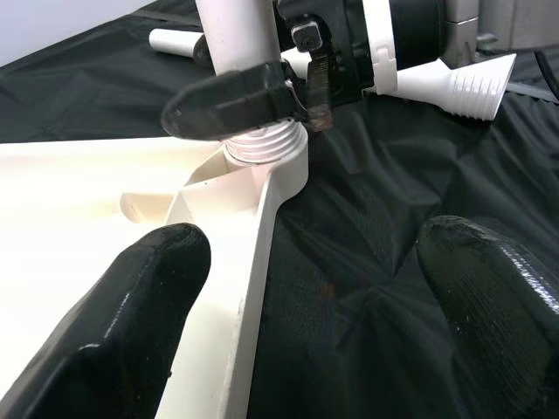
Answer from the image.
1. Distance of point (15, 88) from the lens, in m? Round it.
0.44 m.
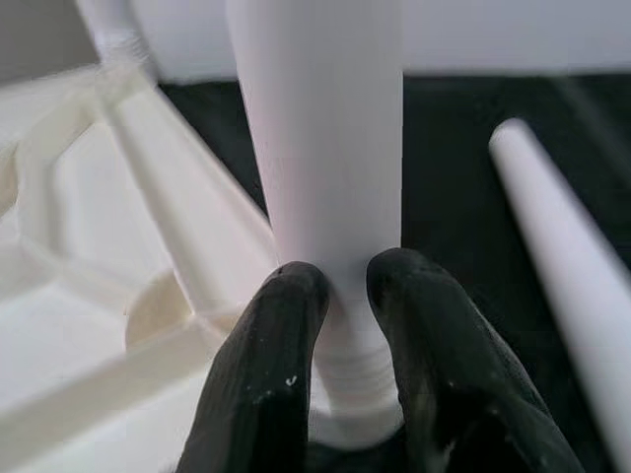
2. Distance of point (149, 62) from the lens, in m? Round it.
0.48 m.
